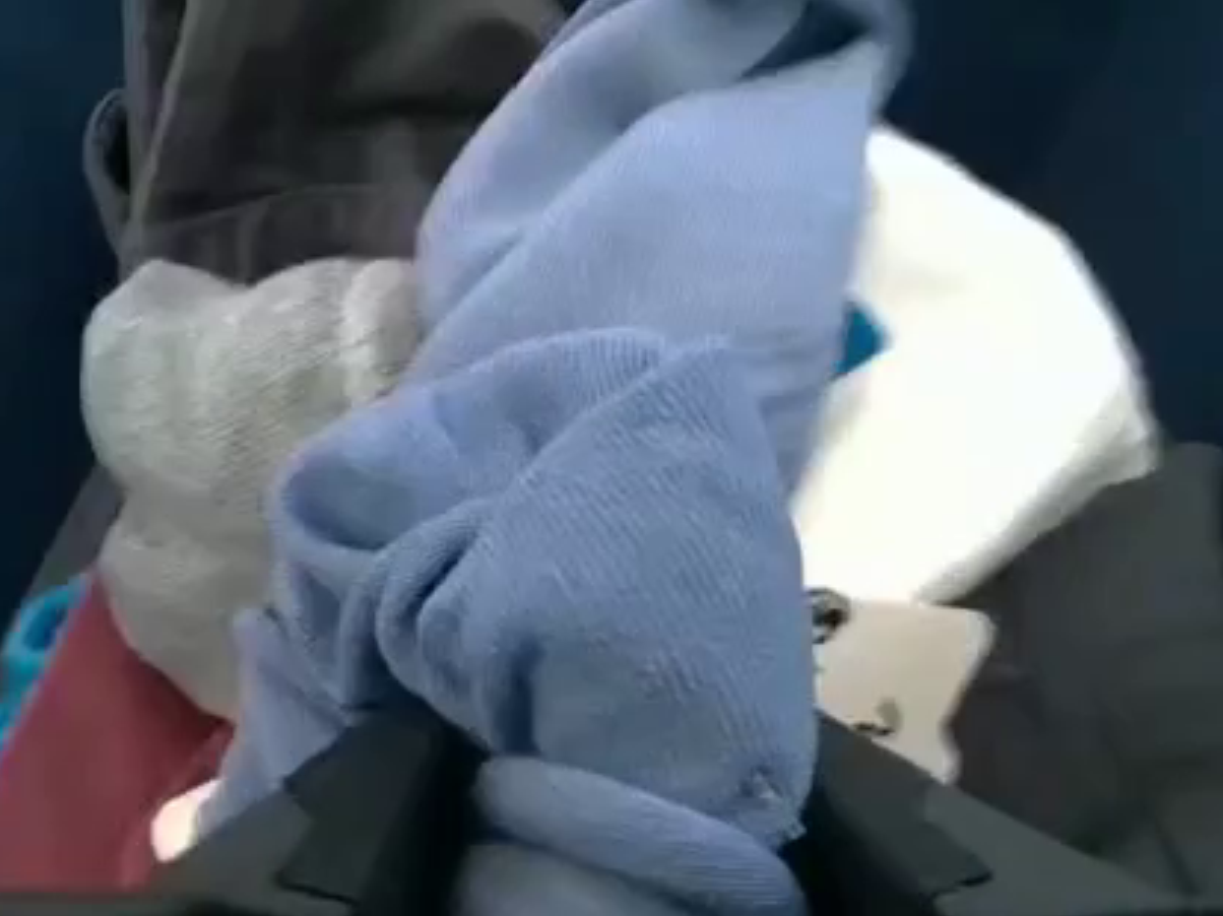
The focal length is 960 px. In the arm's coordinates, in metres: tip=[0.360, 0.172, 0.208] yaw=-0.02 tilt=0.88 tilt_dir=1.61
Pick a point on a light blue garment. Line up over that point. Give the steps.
Light blue garment: pixel (589, 633)
Where the gripper would land: (589, 702)
Gap right in the picture ≈ -0.001 m
Gap up in the picture ≈ -0.011 m, ignoring height (the point only appears above the landing spot because of the viewpoint)
Picture right, in the arm's axes = (cos(yaw), sin(yaw)) = (cos(-0.02), sin(-0.02)) = (1.000, -0.020)
Picture up, in the arm's axes = (-sin(yaw), cos(yaw)) = (0.020, 1.000)
Move = gap right · picture right + gap up · picture up = -0.001 · (1.000, -0.020) + (-0.011) · (0.020, 1.000) = (-0.001, -0.011) m
Goal = tip + move = (0.360, 0.172) + (-0.001, -0.011) = (0.359, 0.161) m
Length of the move = √((-0.001)² + (-0.011)²) = 0.011 m
Lined up before moving (within 0.02 m)? 0.011 < 0.02, so yes
